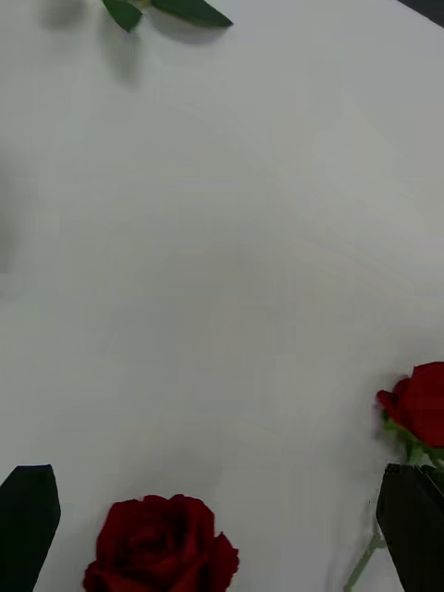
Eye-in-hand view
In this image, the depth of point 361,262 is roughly 0.331 metres.
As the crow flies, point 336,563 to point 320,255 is 0.246 metres.
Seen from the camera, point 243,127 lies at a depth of 0.303 metres.
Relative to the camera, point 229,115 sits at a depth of 0.300 metres.
